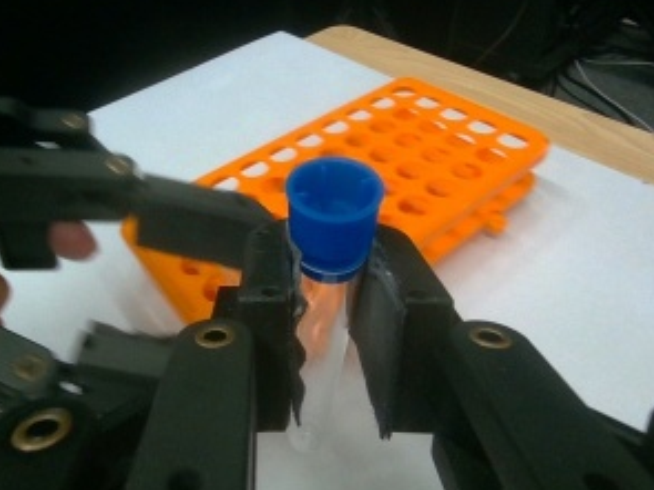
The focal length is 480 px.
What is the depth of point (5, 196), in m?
0.133
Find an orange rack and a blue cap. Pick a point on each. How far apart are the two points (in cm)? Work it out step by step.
Orange rack: pixel (451, 154), depth ~ 29.4 cm
Blue cap: pixel (333, 185), depth ~ 7.5 cm
Difference across the image ~ 10.7 cm
Depth difference = 29.4 - 7.5 = 21.9 cm
Straight-line distance = sqrt(difference across the image**2 + depth difference**2) = sqrt(10.7**2 + 21.9**2) = 24.4 cm
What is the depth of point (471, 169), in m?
0.285
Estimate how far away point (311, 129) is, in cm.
32.7
